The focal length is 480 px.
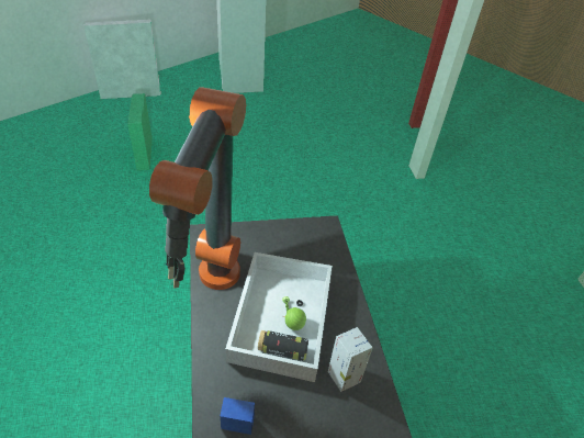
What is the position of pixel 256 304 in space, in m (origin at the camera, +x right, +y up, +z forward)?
(-0.116, -0.278, 1.550)

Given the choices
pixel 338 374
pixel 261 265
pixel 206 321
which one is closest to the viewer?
pixel 338 374

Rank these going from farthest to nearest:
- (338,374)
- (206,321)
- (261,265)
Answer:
(261,265) → (206,321) → (338,374)

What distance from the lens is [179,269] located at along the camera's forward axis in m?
1.163

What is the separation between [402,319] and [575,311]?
83.9cm

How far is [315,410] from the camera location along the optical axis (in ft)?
4.330

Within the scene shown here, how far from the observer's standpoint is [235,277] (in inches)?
62.46

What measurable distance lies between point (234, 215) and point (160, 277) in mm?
604

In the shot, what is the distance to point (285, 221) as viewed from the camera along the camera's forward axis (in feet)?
6.052

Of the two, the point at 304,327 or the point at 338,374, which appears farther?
the point at 304,327

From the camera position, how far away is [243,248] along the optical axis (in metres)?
1.726

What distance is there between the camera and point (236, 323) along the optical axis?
1408mm

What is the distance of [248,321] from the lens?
4.928ft

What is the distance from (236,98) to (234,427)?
0.848m

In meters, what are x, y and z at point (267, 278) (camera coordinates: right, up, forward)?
(-0.084, -0.202, 1.632)

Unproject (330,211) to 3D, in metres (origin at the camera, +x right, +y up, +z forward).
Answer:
(0.228, 0.045, 2.903)

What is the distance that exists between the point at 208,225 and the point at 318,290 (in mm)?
440

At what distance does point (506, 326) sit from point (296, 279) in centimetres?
128.1

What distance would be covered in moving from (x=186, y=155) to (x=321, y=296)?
2.349 ft

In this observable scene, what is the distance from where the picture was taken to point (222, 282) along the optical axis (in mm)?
1563

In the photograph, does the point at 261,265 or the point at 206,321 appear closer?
the point at 206,321

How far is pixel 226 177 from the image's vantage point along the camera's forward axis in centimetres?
133.4
